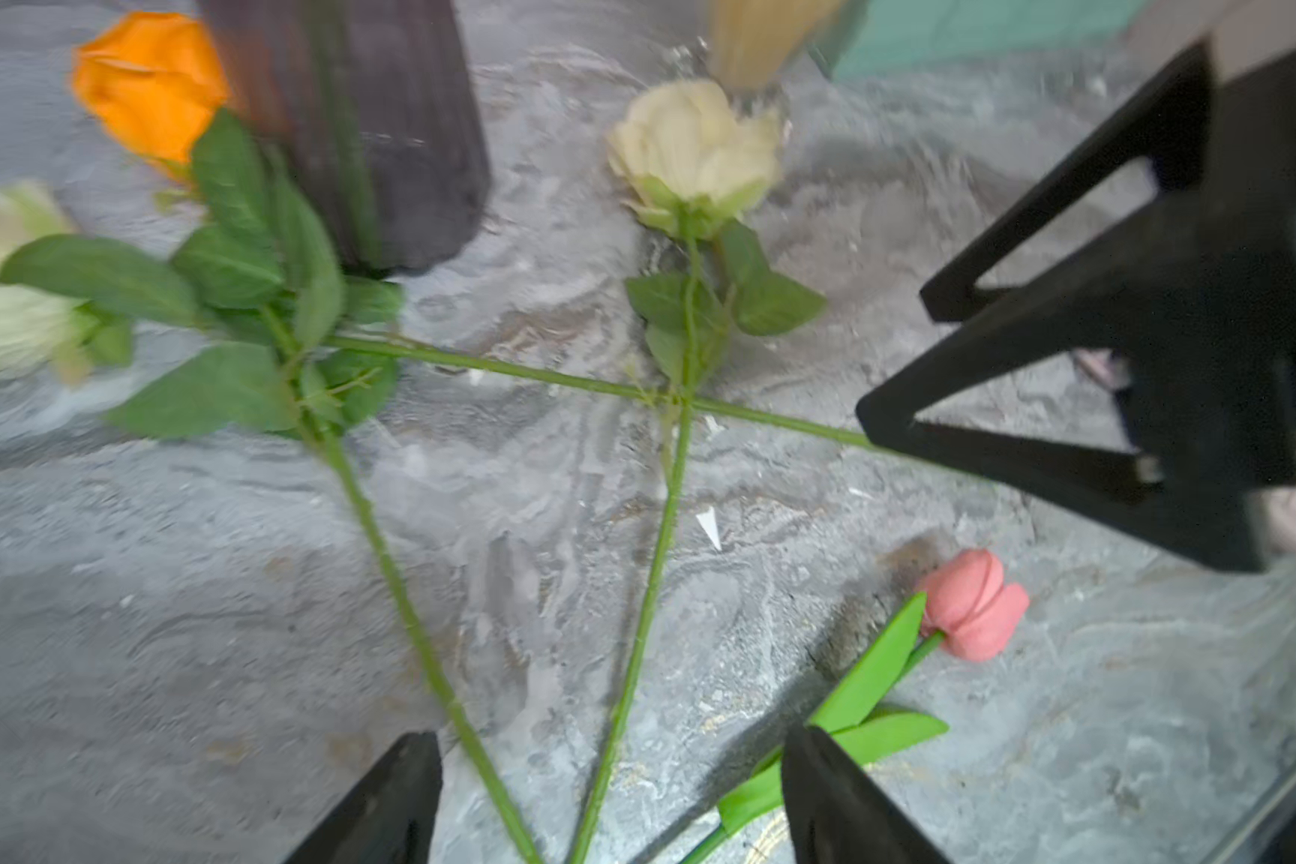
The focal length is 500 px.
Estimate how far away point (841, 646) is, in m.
0.229
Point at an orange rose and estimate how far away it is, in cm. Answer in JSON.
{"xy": [151, 82], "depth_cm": 20.3}
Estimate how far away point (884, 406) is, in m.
0.134
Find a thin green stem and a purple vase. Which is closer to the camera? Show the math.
Thin green stem: pixel (335, 457), depth ≈ 21.5 cm
Purple vase: pixel (350, 85), depth ≈ 17.3 cm
Compare the depths: 17.3 < 21.5
Answer: purple vase
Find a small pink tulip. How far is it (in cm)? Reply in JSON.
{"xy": [976, 607], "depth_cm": 21.0}
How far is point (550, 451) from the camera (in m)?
0.234
